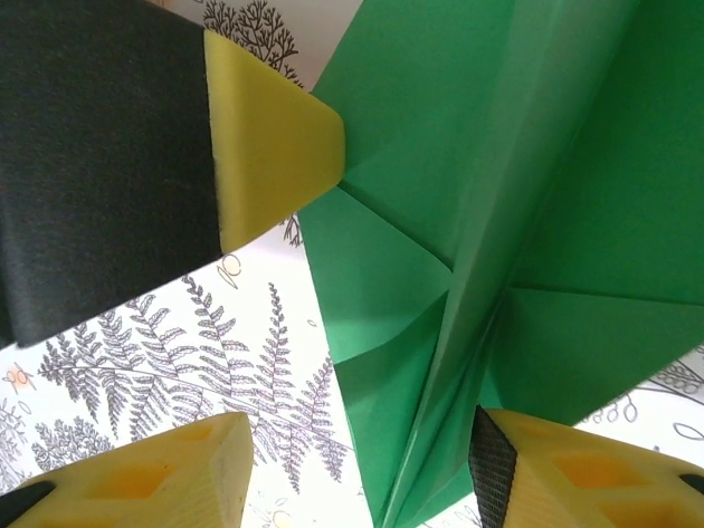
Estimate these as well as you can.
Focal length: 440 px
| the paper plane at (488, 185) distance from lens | 9 cm |
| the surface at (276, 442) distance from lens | 16 cm |
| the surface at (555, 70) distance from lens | 8 cm |
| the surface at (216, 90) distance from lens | 6 cm |
